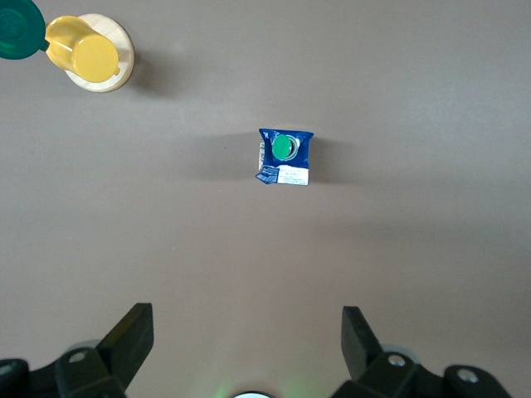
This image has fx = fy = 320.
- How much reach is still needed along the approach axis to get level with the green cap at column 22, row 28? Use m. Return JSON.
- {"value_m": 0.173}
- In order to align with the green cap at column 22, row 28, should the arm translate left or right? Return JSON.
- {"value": "left"}
